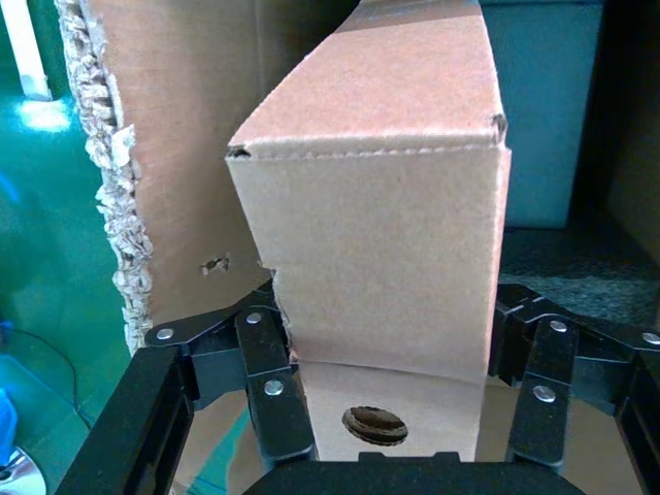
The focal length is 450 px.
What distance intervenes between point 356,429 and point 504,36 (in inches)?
11.40

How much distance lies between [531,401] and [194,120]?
0.201 metres

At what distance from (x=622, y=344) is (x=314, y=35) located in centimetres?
32.0

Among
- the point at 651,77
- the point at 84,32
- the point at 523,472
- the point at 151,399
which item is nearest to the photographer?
the point at 523,472

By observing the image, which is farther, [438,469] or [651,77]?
[651,77]

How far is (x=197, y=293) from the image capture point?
9.57 inches

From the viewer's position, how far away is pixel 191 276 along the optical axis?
23.7cm

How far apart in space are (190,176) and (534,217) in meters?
0.266

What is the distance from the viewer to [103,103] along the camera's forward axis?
180 millimetres

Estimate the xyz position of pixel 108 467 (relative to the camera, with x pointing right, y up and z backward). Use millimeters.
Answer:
(-39, -39, -81)

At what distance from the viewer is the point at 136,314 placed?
207 mm

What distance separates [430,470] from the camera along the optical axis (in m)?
0.072

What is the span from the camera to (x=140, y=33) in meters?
0.190

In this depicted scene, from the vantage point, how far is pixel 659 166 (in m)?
0.286

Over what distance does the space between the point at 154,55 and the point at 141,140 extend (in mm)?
38

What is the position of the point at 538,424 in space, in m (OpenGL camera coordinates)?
(0.041, -0.035, -0.084)

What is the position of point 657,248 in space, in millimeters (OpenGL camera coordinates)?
(217, 0, -282)

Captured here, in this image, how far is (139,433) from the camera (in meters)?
0.088

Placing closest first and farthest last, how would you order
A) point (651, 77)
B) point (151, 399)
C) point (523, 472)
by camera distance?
1. point (523, 472)
2. point (151, 399)
3. point (651, 77)

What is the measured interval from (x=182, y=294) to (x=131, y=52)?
112mm

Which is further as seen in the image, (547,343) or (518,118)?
(518,118)

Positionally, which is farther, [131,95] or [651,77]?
[651,77]

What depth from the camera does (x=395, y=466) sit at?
7.3 centimetres
